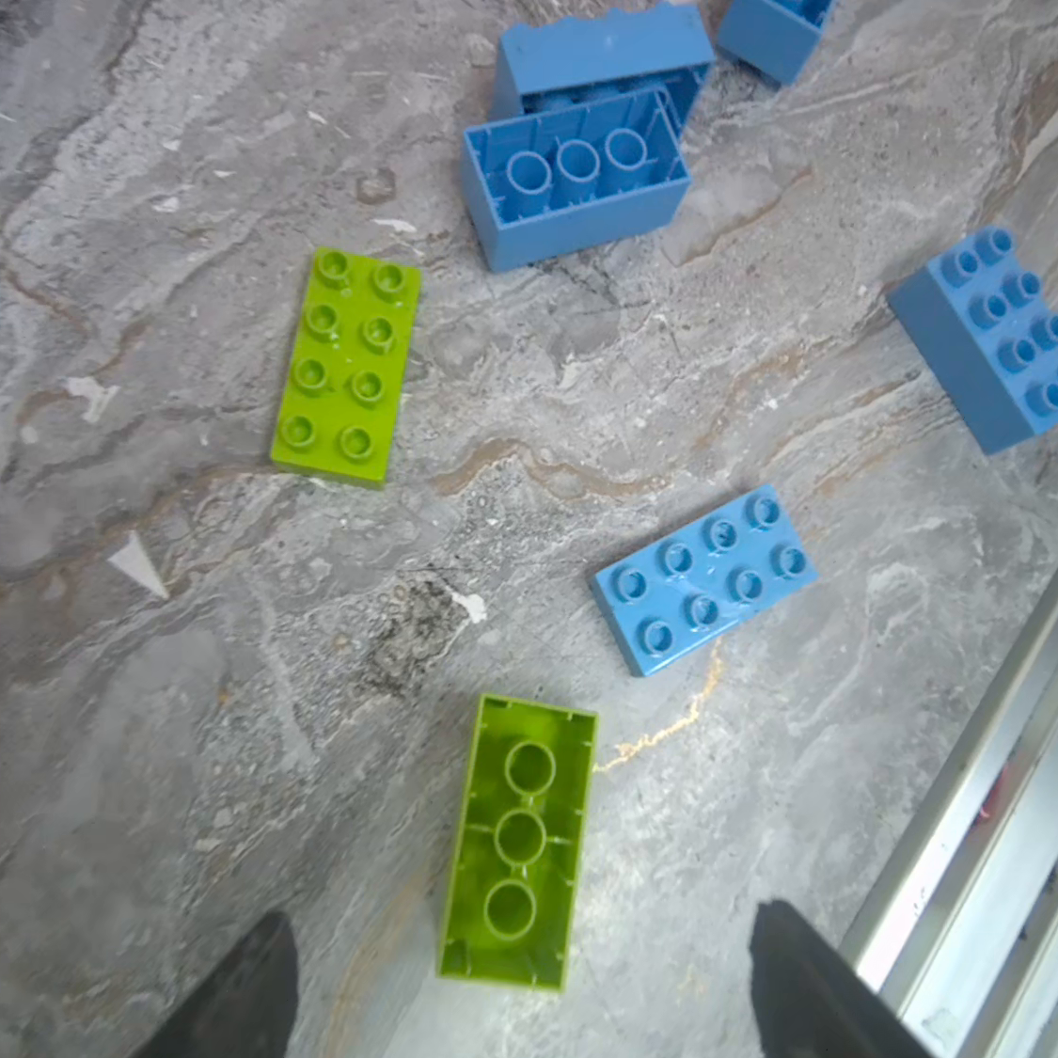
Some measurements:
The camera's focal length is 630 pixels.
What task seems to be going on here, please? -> Picking up toy bricks.
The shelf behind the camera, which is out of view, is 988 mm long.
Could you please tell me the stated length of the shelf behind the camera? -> 988 mm
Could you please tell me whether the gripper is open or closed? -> It is open.
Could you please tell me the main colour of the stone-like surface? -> The surface is mainly grey.
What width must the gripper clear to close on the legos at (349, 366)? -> 3.1cm
